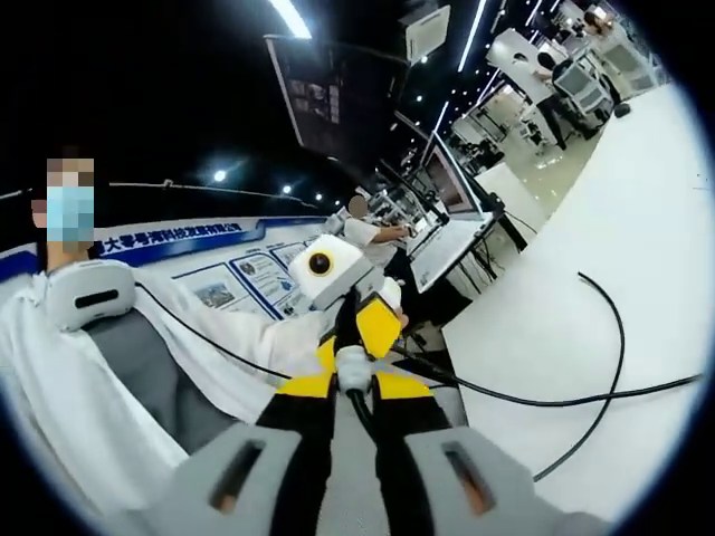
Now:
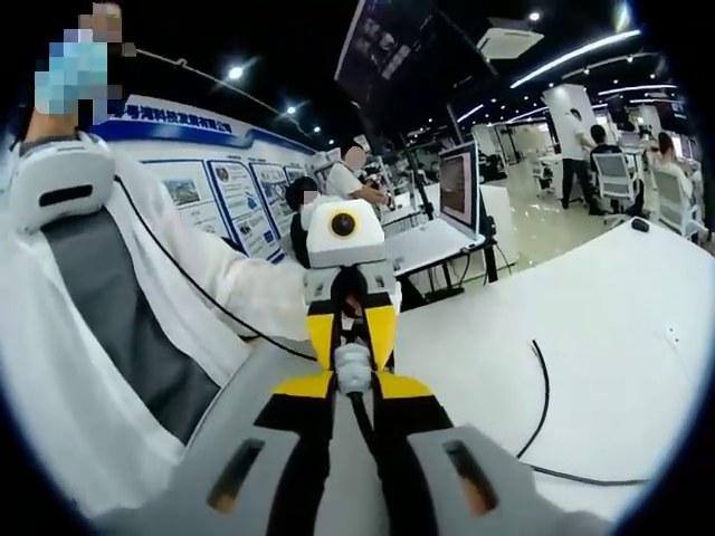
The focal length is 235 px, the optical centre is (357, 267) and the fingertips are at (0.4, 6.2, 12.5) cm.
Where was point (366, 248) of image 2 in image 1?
[350, 271]
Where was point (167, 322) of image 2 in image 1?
[209, 391]
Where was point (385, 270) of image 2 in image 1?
[375, 277]
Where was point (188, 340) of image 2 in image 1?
[232, 404]
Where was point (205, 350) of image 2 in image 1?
[249, 409]
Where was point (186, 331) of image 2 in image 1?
[229, 396]
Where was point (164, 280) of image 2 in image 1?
[200, 356]
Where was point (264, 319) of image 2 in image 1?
[300, 370]
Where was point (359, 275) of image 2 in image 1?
[356, 293]
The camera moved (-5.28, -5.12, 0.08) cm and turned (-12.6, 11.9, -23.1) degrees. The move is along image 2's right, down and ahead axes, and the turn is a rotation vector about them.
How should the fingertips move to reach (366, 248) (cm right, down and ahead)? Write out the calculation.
Match in image 1: (350, 271)
Lens distortion: small
Without the rotation = (350, 271) rotated by (12.6, -11.9, 23.1) degrees = (310, 206)
Shift in x = 310 − 366 = -56 px
Pixels from centre = 310 − 357 = -47 px
Depth = (focal length × move right − pixels from centre × move ahead) ÷ shift = (235 × (-5.28) − (-47) × 0.08) ÷ (-56) = (-1240.8 − (-3.76)) ÷ (-56) = -1237.04 ÷ (-56) = 22.1 cm
Right of the camera = (x − centre x) × depth ÷ focal length = (366 − 357) × 22.1 ÷ 235 = 0.8 cm
Down from the camera = (y − centre y) × depth ÷ focal length = (248 − 267) × 22.1 ÷ 235 = -1.8 cm
Offset = (right, down, depth) − fingertips = (0.8, -1.8, 22.1) − (0.4, 6.2, 12.5) = (0.4, -8.0, 9.6) cm
Between the fingers? no
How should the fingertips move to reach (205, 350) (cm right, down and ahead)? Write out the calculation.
Match in image 1: (249, 409)
Lens distortion: noticeable, but triangulation still works here
Without the rotation = (249, 409) rotated by (12.6, -11.9, 23.1) degrees = (154, 298)
Shift in y = 298 − 350 = -52 px
Pixels from centre = 298 − 267 = 31 px
Depth = (focal length × move down − pixels from centre × move ahead) ÷ shift = (235 × (-5.12) − 31 × 0.08) ÷ (-52) = (-1203.2 − 2.48) ÷ (-52) = -1205.68 ÷ (-52) = 23.2 cm
Right of the camera ≈ -18.9 cm
Down from the camera ≈ 10.2 cm
Offset = (right, down, depth) − fingertips = (-18.9, 10.2, 23.2) − (0.4, 6.2, 12.5) = (-19.3, 4.0, 10.7) cm
Between the fingers? no
